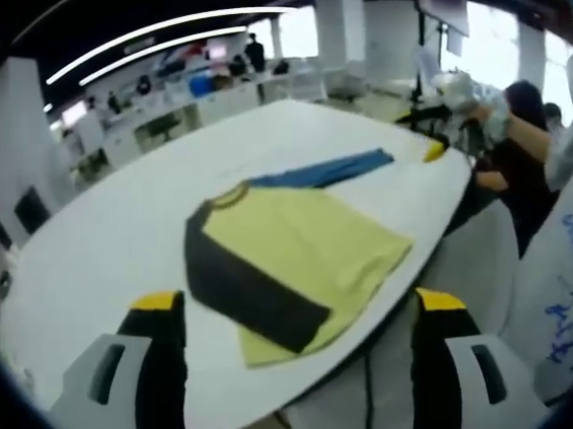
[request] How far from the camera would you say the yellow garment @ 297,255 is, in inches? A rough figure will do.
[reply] 16
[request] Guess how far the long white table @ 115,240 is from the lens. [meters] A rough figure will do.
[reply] 0.48
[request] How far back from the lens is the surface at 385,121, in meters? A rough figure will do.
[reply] 2.63
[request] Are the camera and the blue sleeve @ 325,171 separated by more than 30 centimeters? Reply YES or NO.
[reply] YES
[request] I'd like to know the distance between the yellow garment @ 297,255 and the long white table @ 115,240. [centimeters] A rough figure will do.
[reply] 52
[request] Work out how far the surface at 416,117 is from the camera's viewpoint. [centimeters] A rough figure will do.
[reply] 38
